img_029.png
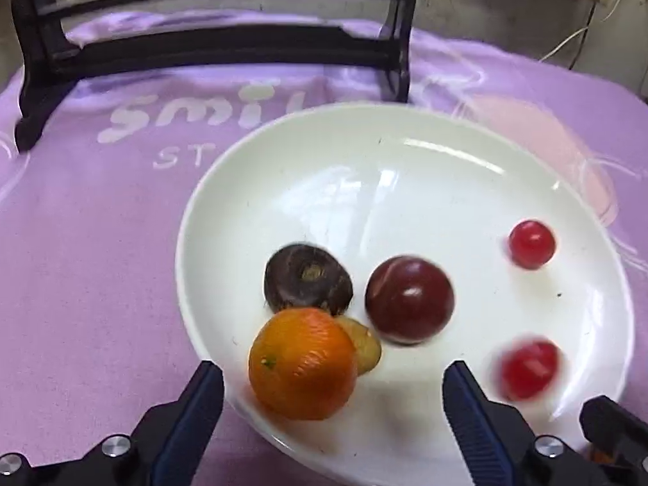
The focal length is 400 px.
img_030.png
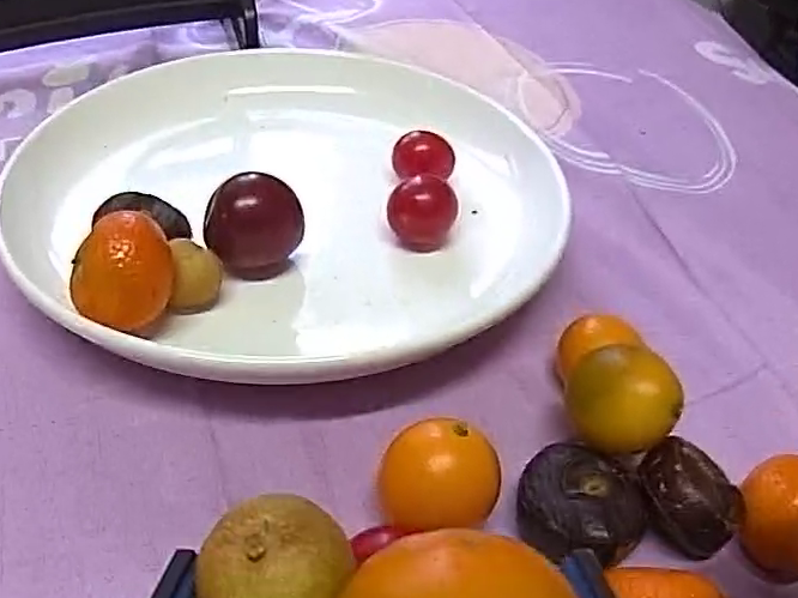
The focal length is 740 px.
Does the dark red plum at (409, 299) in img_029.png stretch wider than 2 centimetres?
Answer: Yes.
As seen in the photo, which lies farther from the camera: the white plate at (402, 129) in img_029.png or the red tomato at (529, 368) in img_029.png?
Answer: Farther: the white plate
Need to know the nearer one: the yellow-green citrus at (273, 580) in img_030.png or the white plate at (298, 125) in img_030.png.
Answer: Looks like the yellow-green citrus.
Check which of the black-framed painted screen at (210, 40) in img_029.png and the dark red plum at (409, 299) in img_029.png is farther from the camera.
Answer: The black-framed painted screen lies farther out.
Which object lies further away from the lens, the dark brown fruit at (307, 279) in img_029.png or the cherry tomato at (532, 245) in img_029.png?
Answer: That's the cherry tomato.
